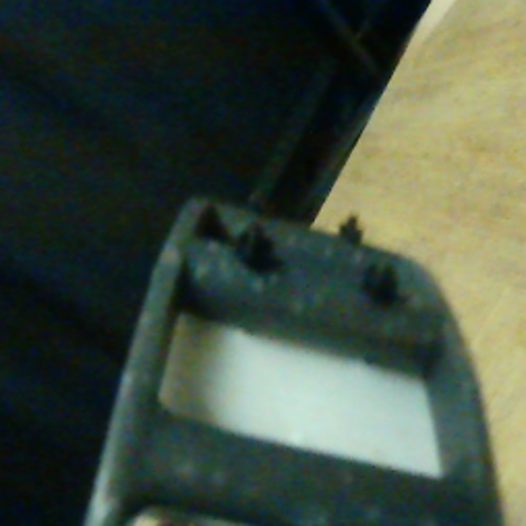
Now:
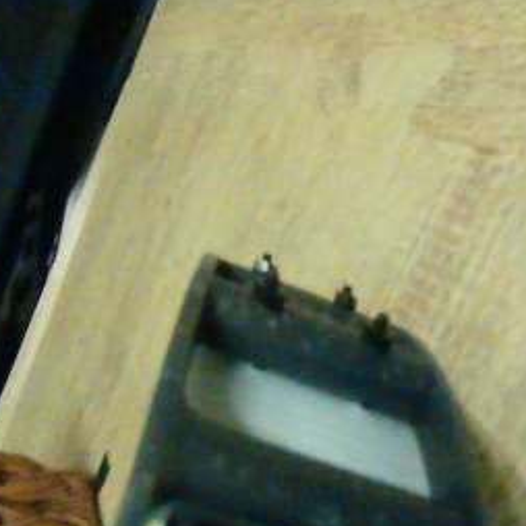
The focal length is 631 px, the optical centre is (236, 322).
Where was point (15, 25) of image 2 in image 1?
[225, 170]
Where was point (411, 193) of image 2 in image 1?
out of view
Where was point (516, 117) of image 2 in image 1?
out of view
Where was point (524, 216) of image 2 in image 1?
out of view
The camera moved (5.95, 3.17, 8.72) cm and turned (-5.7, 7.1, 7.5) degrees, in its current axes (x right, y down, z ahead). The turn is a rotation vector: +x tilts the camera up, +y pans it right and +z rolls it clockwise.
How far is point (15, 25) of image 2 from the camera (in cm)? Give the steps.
Match in image 1: (225, 170)
Lens distortion: too large to triangulate
Depth by eye ≈ 47.7 cm
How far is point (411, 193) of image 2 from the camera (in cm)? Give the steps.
Match in image 1: out of view, so can't triangulate
Depth by eye ≈ 13.6 cm
